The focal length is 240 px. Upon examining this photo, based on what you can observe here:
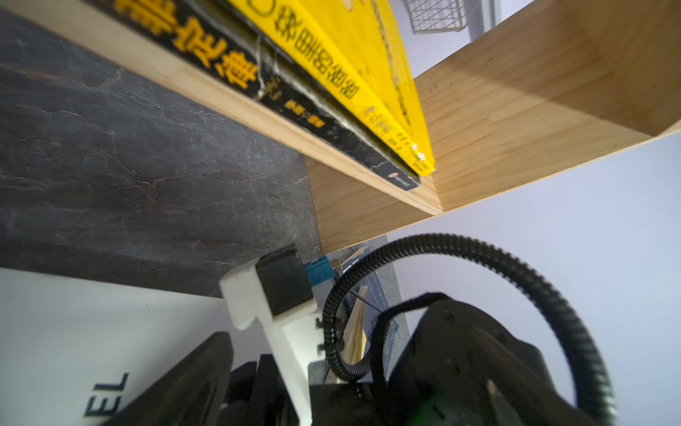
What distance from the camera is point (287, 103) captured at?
0.08m

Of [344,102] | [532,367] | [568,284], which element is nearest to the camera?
[344,102]

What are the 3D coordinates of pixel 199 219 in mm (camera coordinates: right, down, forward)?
(-161, 10, 266)

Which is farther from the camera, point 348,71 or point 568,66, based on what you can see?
point 568,66

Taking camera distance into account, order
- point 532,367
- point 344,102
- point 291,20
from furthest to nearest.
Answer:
point 532,367, point 344,102, point 291,20

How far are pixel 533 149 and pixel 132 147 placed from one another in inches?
16.92

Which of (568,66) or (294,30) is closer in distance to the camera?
(294,30)

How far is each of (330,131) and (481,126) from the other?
0.29m

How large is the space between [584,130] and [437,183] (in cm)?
15.7

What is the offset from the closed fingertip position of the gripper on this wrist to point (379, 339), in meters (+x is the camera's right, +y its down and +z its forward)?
(0.023, 0.028, 0.062)

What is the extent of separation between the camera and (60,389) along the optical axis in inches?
6.09

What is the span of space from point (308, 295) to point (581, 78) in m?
0.36

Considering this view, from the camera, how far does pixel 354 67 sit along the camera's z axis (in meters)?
0.08

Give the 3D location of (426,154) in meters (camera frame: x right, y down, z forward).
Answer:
(0.055, -0.035, 0.161)

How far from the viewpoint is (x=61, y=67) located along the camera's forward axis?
0.21m

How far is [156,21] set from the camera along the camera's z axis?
0.05 m

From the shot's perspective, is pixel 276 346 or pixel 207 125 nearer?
pixel 276 346

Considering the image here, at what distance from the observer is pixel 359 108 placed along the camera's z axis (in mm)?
95

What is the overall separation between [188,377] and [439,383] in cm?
9.8

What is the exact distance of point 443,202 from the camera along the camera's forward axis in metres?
0.33

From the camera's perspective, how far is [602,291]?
1.704 feet

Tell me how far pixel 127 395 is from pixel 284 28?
9.91 inches

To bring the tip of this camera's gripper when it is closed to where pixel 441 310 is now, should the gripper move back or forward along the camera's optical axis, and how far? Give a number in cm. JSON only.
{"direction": "forward", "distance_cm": 3.8}

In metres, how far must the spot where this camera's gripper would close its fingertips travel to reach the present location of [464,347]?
0.07

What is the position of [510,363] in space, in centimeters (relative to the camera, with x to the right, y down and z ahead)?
(5.1, 4.4, 7.4)

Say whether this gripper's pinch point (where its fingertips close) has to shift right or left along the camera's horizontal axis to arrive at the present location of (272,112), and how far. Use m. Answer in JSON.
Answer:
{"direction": "left", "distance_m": 0.023}

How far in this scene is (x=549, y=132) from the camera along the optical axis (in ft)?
0.89
